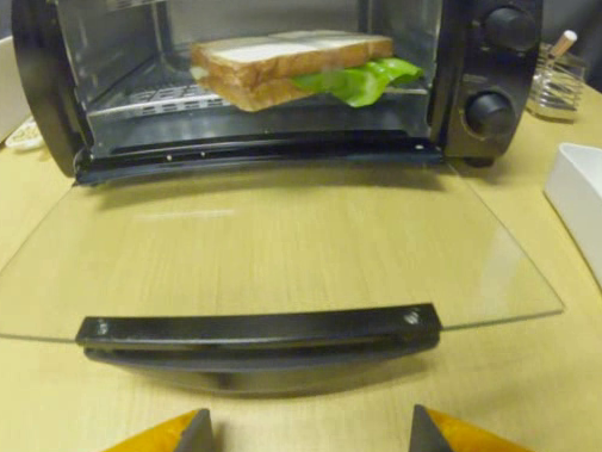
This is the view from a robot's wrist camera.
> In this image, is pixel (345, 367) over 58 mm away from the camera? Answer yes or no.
Yes
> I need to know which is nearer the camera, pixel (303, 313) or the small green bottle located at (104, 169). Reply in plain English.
I can't spot any small green bottle.
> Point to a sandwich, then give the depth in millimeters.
(293, 68), 196 mm
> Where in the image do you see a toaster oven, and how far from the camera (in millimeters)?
(497, 45), 200 mm
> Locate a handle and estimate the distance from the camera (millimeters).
(259, 329), 137 mm
